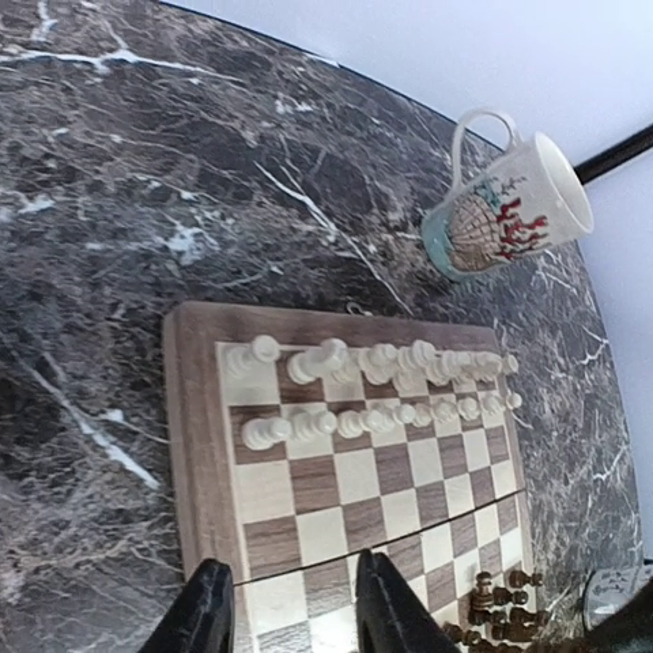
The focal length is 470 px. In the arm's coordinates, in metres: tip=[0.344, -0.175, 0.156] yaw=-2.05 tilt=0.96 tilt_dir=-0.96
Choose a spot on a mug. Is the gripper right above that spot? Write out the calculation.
Mug: pixel (524, 207)
Where the gripper would land: (130, 537)
Gap right in the picture ≈ 0.237 m
Gap up in the picture ≈ 0.221 m
Picture right, in the arm's axes = (cos(yaw), sin(yaw)) = (cos(-2.05), sin(-2.05)) = (-0.461, -0.887)
Picture up, in the arm's axes = (-sin(yaw), cos(yaw)) = (0.887, -0.461)
Move = gap right * picture right + gap up * picture up = 0.237 * (-0.461, -0.887) + 0.221 * (0.887, -0.461) = (0.087, -0.312) m
Target = tip + move = (0.344, -0.175) + (0.087, -0.312) = (0.431, -0.487) m
Length of the move = sqrt(0.087^2 + (-0.312)^2) = 0.324 m
Lined up (within 0.02 m)? 0.324 >= 0.02, so no
